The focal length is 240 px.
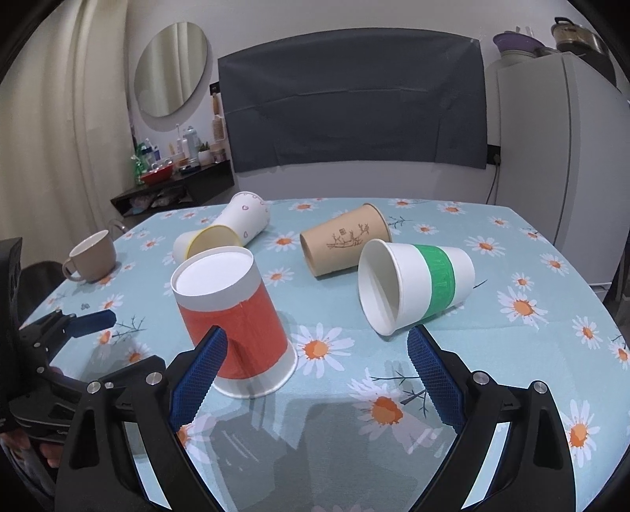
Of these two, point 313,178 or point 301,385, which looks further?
point 313,178

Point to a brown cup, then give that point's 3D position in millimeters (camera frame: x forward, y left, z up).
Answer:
(345, 242), at (245, -32, 20)

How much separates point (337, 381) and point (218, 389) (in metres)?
0.090

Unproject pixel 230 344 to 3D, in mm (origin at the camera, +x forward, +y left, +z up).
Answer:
(129, 48, -47)

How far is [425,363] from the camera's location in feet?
0.296

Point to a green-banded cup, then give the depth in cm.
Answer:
(414, 284), 15.8 cm

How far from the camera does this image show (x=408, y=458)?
3.98 inches

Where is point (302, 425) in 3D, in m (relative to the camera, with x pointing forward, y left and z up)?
(0.131, 0.008, -0.106)

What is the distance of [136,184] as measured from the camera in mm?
1084

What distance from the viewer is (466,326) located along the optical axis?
0.183 meters

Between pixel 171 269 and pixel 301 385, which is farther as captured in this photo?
pixel 171 269

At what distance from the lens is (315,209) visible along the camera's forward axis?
46.8 centimetres

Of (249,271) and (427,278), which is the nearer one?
(249,271)

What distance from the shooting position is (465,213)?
1.333 feet

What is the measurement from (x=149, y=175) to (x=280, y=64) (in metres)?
0.754

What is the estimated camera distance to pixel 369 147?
2.930 ft

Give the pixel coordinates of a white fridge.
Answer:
[559, 158]

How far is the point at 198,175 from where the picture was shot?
0.872 m

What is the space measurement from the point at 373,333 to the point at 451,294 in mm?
73

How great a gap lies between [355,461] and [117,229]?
1324mm
